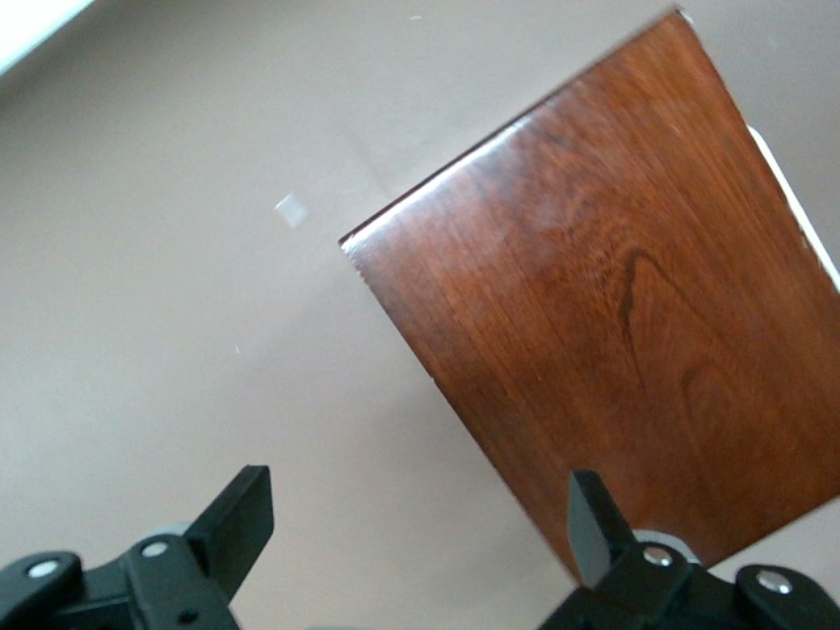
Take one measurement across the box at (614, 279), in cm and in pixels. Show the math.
Physical size ~ 33.7 cm
Edge pixels: (508, 126), (784, 525)
Size in the image = sqrt((784 - 508)**2 + (525 - 126)**2) = 485 px
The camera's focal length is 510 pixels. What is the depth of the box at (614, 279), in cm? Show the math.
Depth = focal length * physical size / size in the image = 510 * 33.7 / 485 = 35.4 cm
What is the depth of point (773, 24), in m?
0.491
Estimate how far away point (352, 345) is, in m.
0.553
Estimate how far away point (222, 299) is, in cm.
55.1
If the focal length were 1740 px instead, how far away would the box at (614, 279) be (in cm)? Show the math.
Depth = focal length * physical size / size in the image = 1740 * 33.7 / 485 = 120.9 cm
